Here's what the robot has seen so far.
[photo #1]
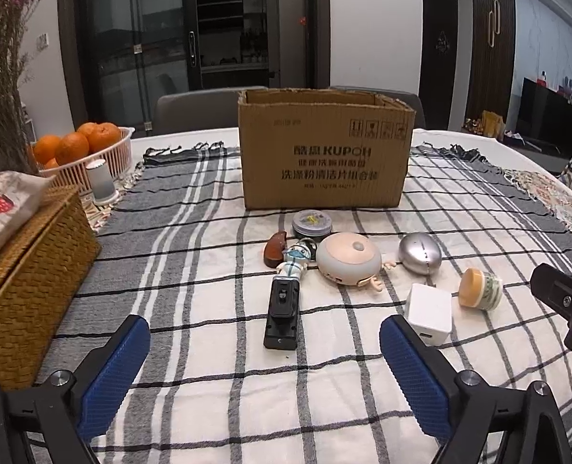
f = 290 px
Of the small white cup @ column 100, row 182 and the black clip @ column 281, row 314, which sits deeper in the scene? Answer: The small white cup
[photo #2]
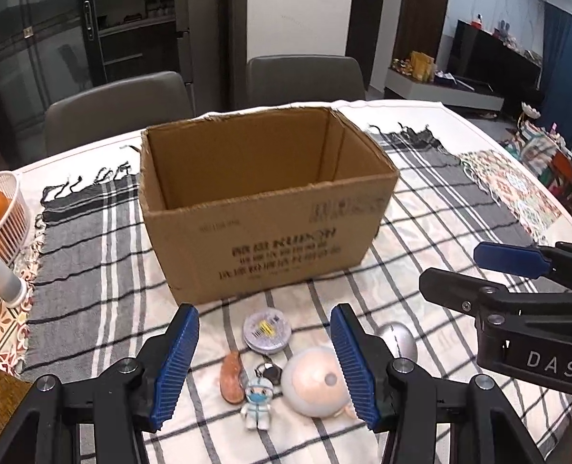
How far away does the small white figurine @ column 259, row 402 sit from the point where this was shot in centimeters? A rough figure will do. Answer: 23 cm
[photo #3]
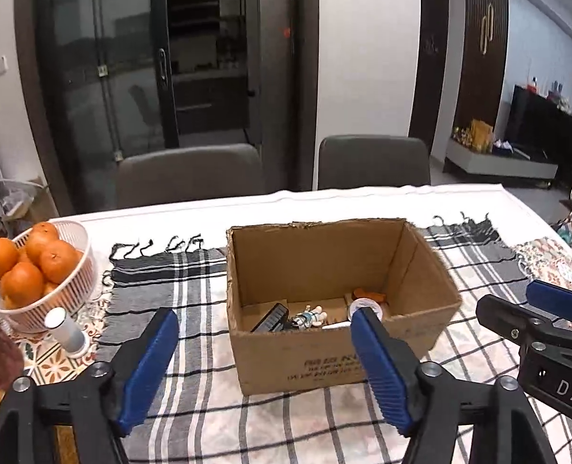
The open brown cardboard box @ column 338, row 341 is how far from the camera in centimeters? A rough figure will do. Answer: 25 cm
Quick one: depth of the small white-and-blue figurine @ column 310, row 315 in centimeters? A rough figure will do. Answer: 39 cm
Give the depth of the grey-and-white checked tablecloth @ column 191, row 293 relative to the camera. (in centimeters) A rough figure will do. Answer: 45 cm
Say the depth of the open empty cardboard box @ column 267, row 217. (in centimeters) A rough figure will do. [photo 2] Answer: 24 cm
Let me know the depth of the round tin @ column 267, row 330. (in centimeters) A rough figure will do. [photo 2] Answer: 28 cm
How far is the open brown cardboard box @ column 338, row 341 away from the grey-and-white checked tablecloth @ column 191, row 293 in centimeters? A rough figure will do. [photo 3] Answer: 28 cm
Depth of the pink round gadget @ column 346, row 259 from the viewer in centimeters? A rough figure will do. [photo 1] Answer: 29 cm
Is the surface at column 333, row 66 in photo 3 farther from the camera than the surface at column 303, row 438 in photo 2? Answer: Yes
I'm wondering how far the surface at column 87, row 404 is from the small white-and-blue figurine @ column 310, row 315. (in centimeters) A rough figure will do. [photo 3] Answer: 35 cm
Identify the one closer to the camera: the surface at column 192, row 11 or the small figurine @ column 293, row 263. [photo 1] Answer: The small figurine @ column 293, row 263
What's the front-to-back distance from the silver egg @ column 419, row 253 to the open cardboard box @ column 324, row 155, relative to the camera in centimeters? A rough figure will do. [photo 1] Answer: 7 cm
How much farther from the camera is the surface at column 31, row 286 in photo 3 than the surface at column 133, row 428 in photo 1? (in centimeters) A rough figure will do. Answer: 14 cm
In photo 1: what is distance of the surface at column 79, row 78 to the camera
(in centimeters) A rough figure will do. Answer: 127 cm
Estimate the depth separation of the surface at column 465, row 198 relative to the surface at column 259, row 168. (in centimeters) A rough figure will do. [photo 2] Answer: 12 cm
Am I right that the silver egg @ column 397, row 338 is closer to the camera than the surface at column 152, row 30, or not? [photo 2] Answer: Yes
